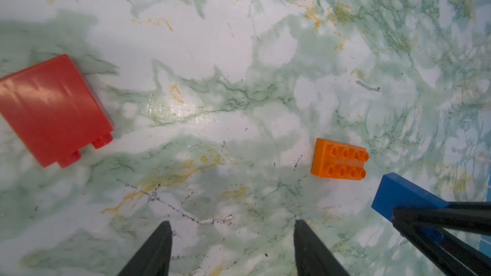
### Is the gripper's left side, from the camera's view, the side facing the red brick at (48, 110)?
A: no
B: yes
B

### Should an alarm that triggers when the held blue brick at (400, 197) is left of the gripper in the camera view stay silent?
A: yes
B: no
A

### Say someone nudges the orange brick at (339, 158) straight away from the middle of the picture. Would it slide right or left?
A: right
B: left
A

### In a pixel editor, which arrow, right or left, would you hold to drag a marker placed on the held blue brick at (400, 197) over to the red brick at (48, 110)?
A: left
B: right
A

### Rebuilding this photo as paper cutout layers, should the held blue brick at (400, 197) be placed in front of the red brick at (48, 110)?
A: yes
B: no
B

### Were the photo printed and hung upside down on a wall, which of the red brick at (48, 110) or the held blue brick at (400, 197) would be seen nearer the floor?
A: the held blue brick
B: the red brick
B

